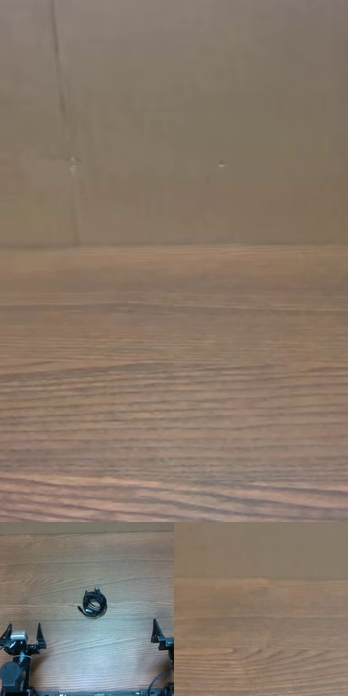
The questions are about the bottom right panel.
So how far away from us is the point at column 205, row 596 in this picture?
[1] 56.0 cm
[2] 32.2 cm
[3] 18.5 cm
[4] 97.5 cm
[1] 56.0 cm
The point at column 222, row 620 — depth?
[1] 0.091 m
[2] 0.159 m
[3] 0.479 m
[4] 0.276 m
[3] 0.479 m
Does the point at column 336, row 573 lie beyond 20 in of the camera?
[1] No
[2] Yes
[2] Yes
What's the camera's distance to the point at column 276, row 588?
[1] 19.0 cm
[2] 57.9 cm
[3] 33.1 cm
[2] 57.9 cm
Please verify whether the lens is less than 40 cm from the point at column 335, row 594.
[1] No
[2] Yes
[1] No
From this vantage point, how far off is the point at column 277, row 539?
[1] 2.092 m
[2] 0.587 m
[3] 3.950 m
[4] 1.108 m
[2] 0.587 m
